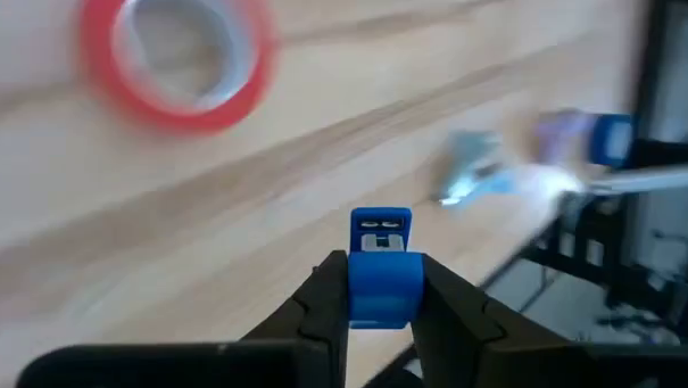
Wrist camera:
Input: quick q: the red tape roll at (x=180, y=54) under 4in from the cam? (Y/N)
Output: N.
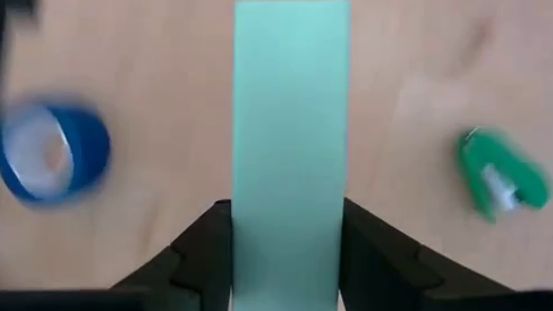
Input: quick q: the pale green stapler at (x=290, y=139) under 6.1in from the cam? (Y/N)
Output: Y.
